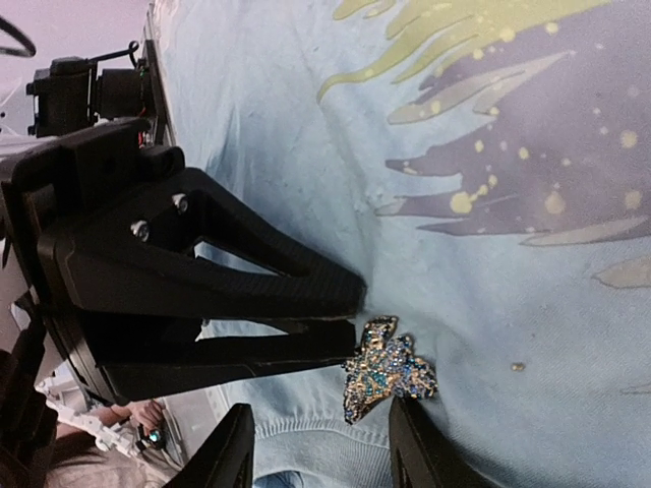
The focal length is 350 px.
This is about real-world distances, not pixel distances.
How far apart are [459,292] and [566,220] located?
1.16 inches

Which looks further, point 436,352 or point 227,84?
point 227,84

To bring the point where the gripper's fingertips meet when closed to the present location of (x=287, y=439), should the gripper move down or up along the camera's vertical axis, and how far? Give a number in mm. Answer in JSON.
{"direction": "down", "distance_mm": 35}

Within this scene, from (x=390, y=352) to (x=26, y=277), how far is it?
0.11 metres

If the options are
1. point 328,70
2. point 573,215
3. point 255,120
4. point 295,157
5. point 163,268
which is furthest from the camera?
point 255,120

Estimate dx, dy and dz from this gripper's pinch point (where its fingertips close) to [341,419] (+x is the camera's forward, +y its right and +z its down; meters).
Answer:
(0.020, 0.008, 0.012)

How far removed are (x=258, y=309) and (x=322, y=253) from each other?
36 millimetres

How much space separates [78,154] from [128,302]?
4.7 centimetres

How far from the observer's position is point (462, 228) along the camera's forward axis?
7.2cm

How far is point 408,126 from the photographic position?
0.08 meters

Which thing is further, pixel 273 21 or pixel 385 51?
pixel 273 21

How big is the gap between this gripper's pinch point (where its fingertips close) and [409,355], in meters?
0.03

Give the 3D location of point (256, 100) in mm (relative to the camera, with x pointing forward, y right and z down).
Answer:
(144, -26, -62)

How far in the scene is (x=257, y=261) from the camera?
0.11 m

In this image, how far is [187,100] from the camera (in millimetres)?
234

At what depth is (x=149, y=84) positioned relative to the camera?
13.50 inches

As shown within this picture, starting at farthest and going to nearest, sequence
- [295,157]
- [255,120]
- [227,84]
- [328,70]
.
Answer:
[227,84] > [255,120] > [295,157] > [328,70]

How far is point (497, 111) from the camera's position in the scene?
6.2 cm

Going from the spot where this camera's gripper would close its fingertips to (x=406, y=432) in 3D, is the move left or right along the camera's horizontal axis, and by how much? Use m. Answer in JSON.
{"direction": "right", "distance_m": 0.021}

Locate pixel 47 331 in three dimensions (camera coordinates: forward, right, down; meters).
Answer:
(0.091, -0.091, 0.031)

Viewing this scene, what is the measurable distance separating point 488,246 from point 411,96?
40 millimetres

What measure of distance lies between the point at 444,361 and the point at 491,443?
2.4 cm

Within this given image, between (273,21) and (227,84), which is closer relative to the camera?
(273,21)

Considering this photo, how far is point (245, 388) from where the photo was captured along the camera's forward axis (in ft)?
0.55

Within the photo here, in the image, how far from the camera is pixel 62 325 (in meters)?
0.09

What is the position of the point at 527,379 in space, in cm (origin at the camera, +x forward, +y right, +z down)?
(6.0, 4.4, 2.9)

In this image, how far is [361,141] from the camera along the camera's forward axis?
0.09 metres
